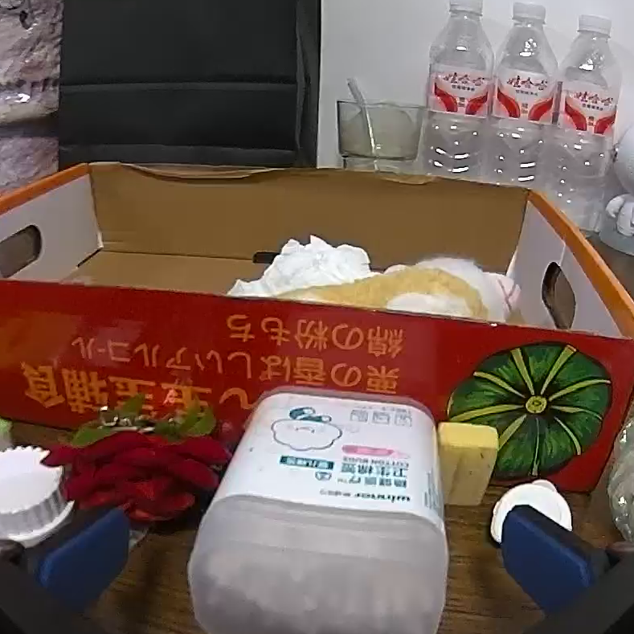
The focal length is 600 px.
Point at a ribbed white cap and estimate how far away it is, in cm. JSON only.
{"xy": [21, 497], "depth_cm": 18.3}
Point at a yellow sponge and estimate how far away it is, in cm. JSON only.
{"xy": [467, 457], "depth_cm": 20.0}
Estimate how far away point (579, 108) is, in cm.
48.8
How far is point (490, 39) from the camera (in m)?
0.516
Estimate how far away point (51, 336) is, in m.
0.213
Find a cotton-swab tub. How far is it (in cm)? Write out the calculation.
Pixel: (325, 529)
Edges: (205, 512), (447, 541)
Apparent size = sqrt((447 - 205)^2 + (541 - 512)^2) = 244 px
True size ≈ 6.3 cm
Distance from the camera = focal length * true size / apparent size = 600 * 6.3 / 244 = 15.5 cm
